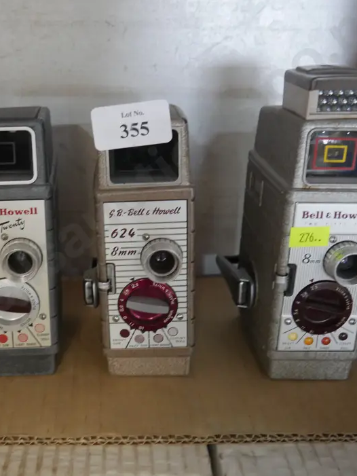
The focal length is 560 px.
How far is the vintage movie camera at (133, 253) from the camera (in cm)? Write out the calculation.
Edges: (140, 102), (138, 375)
Physical size ≈ 16.2 cm
Size in the image = √((140 − 138)² + (375 − 102)²) = 273 px
Distance from the camera = focal length × physical size / size in the image = 560 × 16.2 / 273 = 33.2 cm
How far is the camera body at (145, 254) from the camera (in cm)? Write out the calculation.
Edges: (139, 102), (139, 375)
Physical size ≈ 16.2 cm
Size in the image = 375 − 102 = 273 px
Distance from the camera = focal length × physical size / size in the image = 560 × 16.2 / 273 = 33.2 cm
